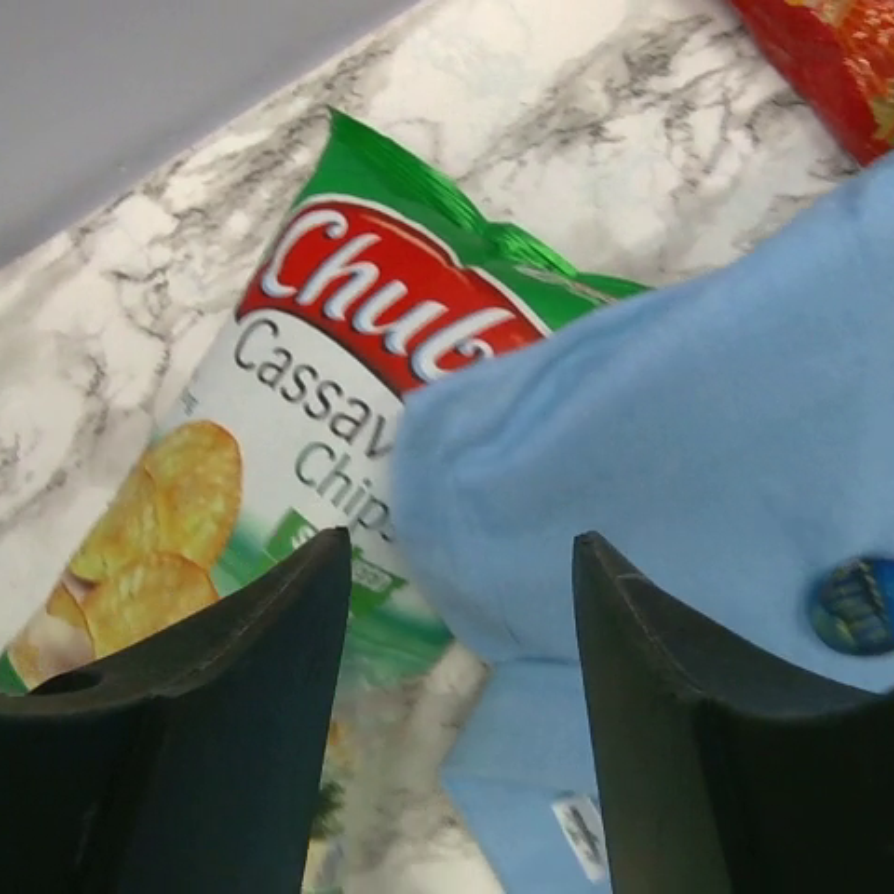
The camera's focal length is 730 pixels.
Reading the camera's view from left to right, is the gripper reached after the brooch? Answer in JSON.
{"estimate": "no"}

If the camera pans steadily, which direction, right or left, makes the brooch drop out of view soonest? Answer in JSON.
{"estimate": "left"}

